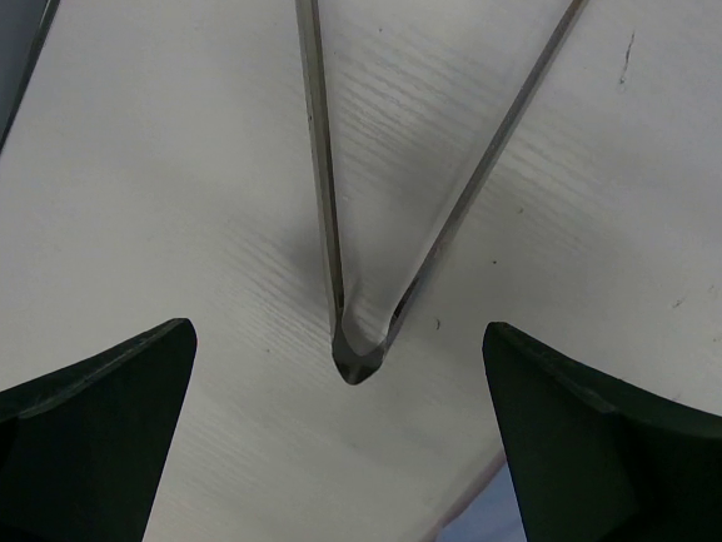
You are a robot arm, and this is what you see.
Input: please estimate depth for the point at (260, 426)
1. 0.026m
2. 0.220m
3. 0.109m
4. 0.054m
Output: 2
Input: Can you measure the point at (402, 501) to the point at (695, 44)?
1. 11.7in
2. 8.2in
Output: 2
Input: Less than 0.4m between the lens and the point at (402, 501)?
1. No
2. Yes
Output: 2
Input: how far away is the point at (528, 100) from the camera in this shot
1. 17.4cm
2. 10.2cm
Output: 1
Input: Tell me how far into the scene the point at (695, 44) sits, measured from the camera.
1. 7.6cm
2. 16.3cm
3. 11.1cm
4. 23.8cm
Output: 2
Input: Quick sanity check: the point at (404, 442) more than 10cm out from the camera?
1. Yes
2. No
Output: 1
